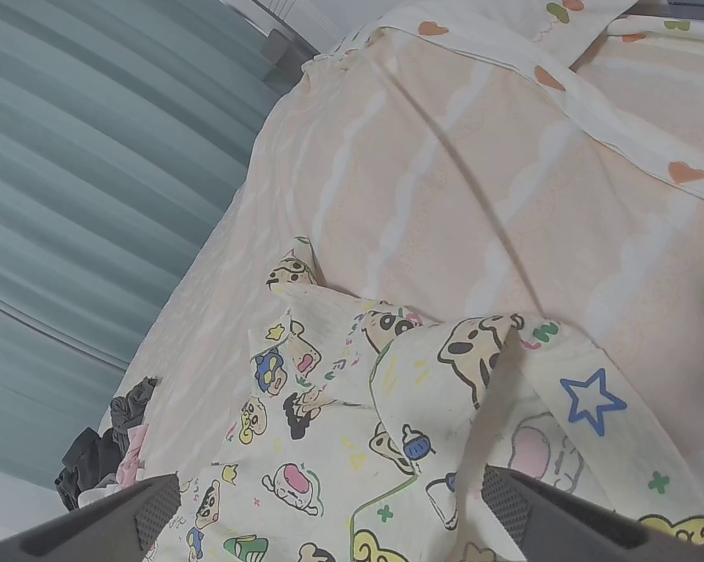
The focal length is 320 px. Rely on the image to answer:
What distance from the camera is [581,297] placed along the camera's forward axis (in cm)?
13.6

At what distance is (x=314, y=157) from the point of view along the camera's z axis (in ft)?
0.952

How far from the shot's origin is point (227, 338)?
0.458 metres

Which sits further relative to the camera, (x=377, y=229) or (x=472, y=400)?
(x=377, y=229)

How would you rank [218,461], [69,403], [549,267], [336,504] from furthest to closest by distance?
[69,403] → [218,461] → [336,504] → [549,267]

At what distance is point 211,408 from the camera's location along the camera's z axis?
38.7 cm

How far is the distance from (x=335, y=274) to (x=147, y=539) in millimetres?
217

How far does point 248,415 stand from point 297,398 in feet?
0.257

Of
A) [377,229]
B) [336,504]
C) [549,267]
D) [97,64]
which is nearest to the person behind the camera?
[549,267]

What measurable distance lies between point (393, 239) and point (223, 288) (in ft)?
1.414

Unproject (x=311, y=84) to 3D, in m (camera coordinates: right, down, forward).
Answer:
(-0.065, -0.348, 0.528)

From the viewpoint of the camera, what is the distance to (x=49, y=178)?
3.349ft

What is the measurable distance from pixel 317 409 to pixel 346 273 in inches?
4.06

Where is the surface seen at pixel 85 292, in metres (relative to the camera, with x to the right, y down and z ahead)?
(-1.269, 0.025, 1.259)

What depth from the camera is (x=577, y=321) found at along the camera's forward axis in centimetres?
13.4

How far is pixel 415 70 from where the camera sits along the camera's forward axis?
230mm

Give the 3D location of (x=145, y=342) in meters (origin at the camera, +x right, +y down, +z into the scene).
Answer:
(-0.852, 0.241, 1.167)

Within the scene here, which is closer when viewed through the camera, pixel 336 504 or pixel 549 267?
pixel 549 267

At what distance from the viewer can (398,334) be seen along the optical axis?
178 mm

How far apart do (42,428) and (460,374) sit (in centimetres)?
242.7

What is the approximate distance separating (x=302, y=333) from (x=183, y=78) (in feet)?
4.685

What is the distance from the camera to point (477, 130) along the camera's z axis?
200mm

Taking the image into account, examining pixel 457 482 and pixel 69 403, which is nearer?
pixel 457 482
